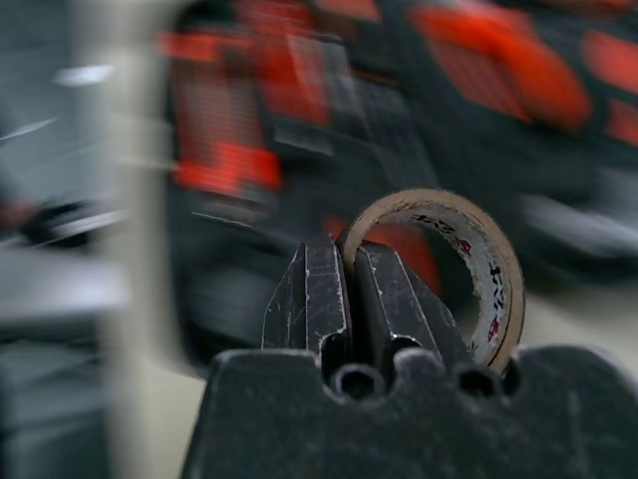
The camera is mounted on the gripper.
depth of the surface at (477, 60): 22.0 cm
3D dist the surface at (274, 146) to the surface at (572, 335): 16.1 cm
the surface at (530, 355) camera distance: 6.2 cm
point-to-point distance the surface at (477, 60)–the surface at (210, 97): 15.2 cm
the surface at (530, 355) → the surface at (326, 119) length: 17.5 cm
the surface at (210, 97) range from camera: 22.7 cm
